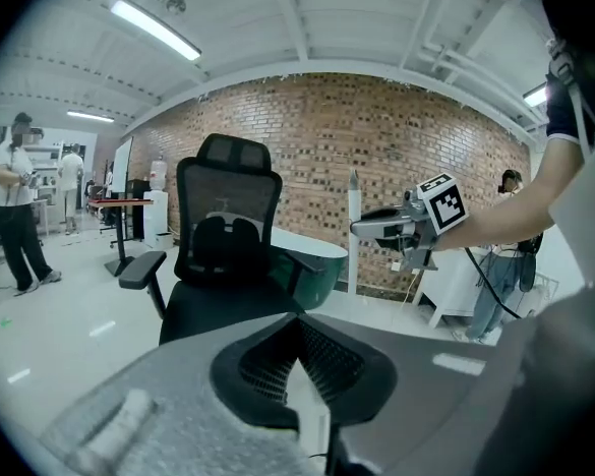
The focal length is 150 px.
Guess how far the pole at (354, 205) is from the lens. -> 26.9 centimeters
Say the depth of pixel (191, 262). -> 58.9 centimeters
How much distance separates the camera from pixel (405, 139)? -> 118.0 centimeters
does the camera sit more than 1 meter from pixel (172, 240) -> Yes
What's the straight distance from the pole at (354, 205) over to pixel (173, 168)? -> 279.1 centimeters
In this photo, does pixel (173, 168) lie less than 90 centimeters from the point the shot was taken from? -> No
